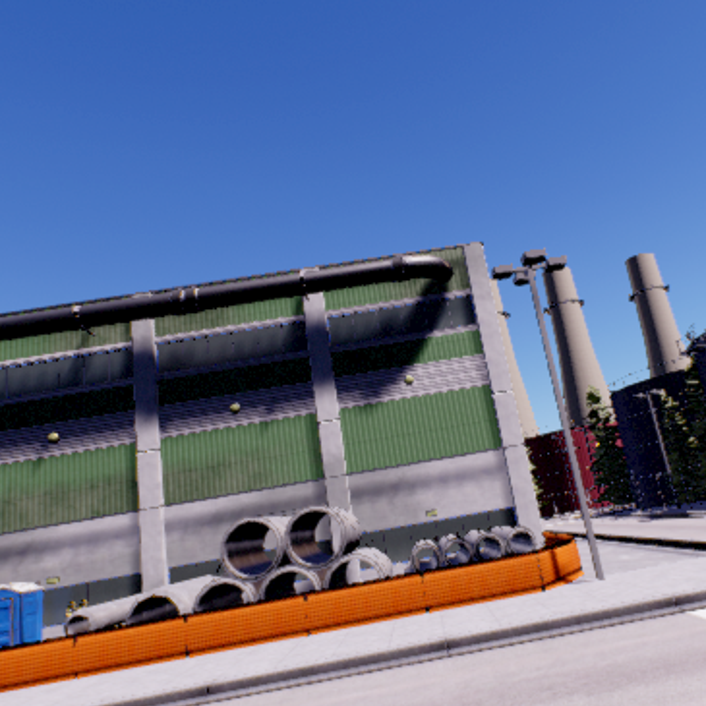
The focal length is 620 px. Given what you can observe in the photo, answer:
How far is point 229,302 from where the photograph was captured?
28878 mm

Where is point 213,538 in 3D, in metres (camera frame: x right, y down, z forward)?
(-5.77, 7.96, 27.65)

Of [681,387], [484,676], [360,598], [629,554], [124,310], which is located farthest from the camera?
[681,387]

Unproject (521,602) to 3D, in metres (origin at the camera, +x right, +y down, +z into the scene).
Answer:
(4.48, 6.56, 15.94)

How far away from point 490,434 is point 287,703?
1767cm

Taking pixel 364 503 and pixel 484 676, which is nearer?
pixel 484 676

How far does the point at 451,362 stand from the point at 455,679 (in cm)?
1870

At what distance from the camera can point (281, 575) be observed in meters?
22.2

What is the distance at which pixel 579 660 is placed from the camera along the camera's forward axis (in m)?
10.3

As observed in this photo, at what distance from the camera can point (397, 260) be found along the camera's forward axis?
28.2m

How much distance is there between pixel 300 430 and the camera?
2847cm

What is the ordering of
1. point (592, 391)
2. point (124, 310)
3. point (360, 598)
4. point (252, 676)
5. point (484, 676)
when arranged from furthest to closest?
point (592, 391)
point (124, 310)
point (360, 598)
point (252, 676)
point (484, 676)

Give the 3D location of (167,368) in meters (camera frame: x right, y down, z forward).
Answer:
(-8.38, 0.71, 30.04)

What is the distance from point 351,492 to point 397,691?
54.7 ft

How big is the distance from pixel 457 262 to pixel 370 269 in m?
4.60

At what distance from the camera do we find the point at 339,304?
2985 centimetres

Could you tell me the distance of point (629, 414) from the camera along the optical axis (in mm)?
61006

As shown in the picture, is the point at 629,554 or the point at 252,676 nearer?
the point at 252,676

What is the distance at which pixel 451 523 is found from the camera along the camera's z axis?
87.9ft

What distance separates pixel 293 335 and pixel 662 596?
20.4 metres

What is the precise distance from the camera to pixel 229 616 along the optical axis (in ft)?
58.6

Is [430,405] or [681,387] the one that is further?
[681,387]

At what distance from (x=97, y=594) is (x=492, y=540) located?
1683cm
